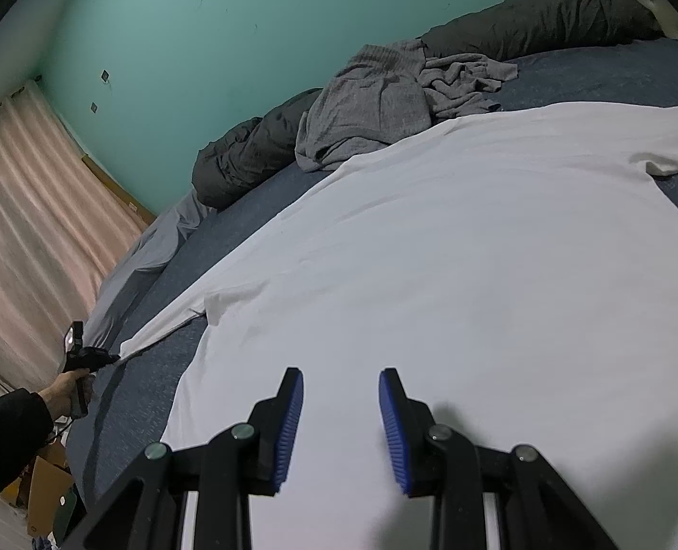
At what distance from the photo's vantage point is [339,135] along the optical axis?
0.531 m

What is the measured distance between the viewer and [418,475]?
0.205 ft

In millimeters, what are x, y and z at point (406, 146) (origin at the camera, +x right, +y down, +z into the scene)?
(100, -195, 405)

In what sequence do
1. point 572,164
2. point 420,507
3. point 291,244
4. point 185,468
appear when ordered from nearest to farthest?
point 185,468
point 420,507
point 572,164
point 291,244

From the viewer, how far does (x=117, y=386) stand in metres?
0.467

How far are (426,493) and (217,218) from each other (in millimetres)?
1090

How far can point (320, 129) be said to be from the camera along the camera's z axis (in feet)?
1.833

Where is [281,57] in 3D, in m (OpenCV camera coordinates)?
(-0.233, -0.887, 0.934)

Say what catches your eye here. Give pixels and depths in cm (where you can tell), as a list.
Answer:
- grey crumpled garment [380, 99]: 47.6 cm
- dark rolled duvet [255, 157]: 85.8 cm
- pink curtain [17, 214]
- white long-sleeved shirt [461, 271]: 18.7 cm
- blue bed [151, 404]: 32.6 cm

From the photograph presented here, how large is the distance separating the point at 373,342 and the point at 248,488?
137mm

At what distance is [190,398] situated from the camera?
10.66 inches

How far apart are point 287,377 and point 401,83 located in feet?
1.941

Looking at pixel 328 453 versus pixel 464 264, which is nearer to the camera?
pixel 328 453

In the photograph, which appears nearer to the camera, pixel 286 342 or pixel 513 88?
pixel 286 342

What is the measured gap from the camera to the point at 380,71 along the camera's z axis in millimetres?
544

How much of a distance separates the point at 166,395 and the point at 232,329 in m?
0.144

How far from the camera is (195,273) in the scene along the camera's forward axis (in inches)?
25.45

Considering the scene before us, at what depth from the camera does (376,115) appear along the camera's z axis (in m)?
0.478
